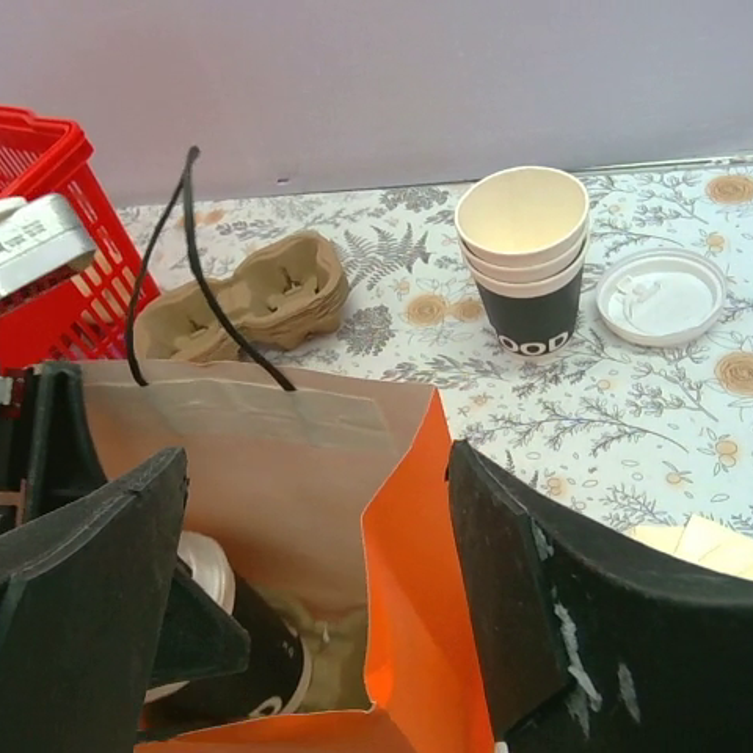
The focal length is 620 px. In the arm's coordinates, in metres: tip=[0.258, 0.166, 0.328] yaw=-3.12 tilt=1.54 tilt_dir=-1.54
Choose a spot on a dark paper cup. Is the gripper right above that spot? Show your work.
Dark paper cup: at (532, 314)
Spot straight below the gripper: (495, 709)
Error right in the image ≈ 0.077 m
Error up in the image ≈ 0.244 m
Image right, in the arm's axes = (cos(yaw), sin(yaw)) = (cos(-3.12), sin(-3.12)) = (-1.000, -0.022)
Image up, in the arm's axes = (-sin(yaw), cos(yaw)) = (0.022, -1.000)
Move = error right * image right + error up * image up = 0.077 * (-1.000, -0.022) + 0.244 * (0.022, -1.000) = (-0.072, -0.246) m
Goal = tip + move = (0.258, 0.166) + (-0.072, -0.246) = (0.186, -0.080) m
Distance to move = sqrt((-0.072)^2 + (-0.246)^2) = 0.256 m
Lined up (within 0.02 m)? 0.256 >= 0.02, so no
